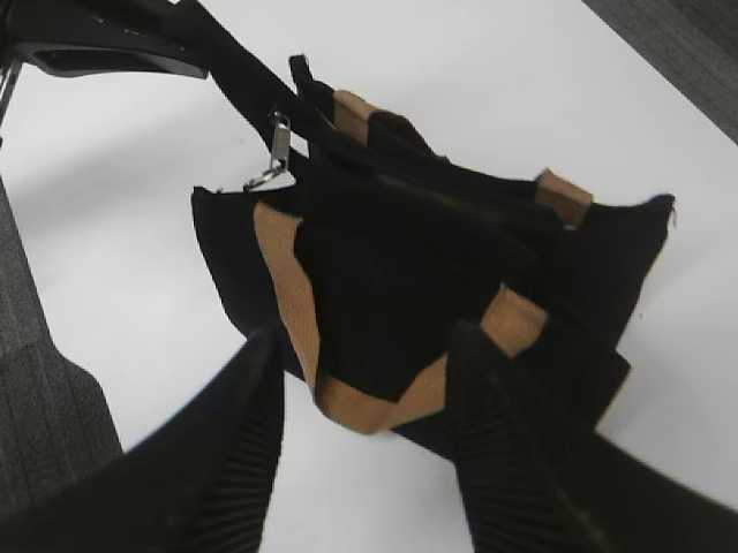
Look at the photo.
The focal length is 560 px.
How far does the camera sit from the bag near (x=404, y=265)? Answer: 11.5 in
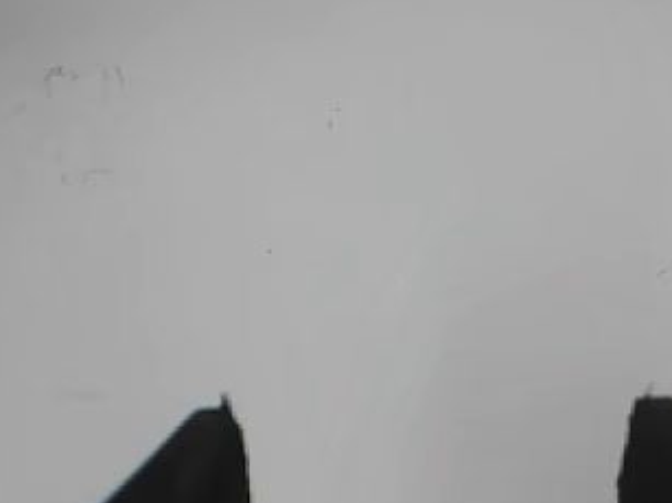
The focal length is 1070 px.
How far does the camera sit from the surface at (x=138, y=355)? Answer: 15.2 in
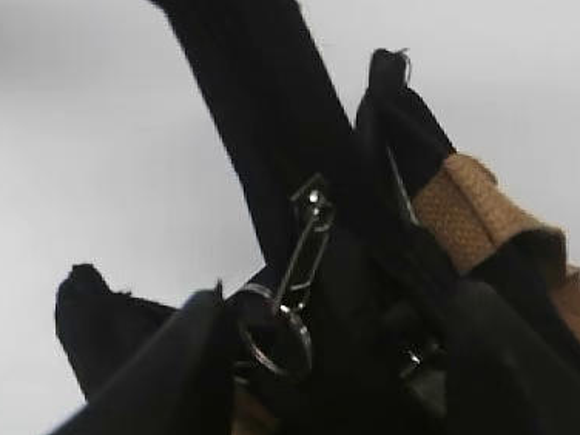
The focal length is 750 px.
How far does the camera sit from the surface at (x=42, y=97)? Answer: 16.3 in
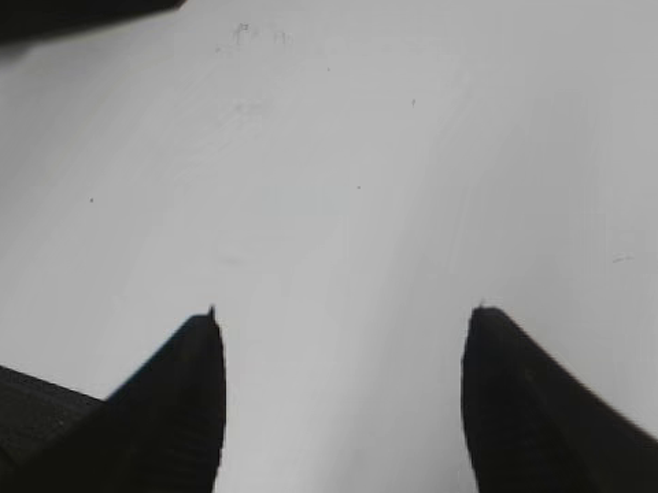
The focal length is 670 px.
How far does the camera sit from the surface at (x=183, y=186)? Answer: 15.4 in
